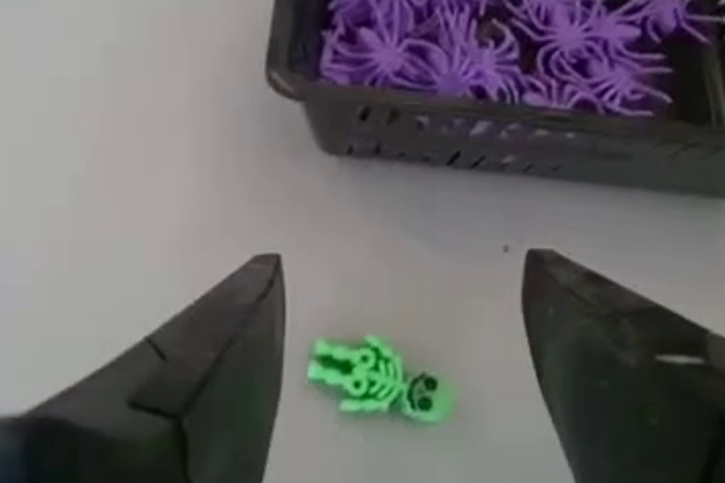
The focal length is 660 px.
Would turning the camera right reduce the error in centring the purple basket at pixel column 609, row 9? Yes.
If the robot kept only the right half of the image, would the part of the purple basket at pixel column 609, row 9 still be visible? Yes.
